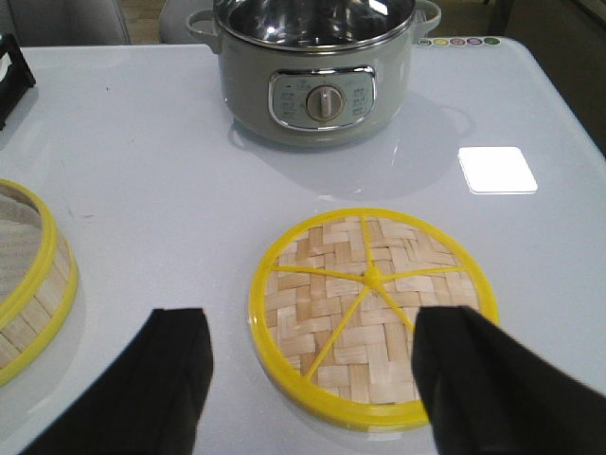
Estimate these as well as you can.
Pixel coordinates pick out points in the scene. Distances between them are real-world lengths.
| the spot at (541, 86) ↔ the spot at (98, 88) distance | 65.0 centimetres |
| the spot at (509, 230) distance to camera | 49.9 centimetres |
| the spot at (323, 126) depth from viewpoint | 53.2 centimetres |
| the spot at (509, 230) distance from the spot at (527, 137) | 17.5 centimetres |
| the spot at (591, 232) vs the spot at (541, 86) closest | the spot at (591, 232) |
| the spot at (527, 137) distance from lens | 60.8 centimetres |
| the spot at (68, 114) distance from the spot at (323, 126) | 36.8 centimetres |
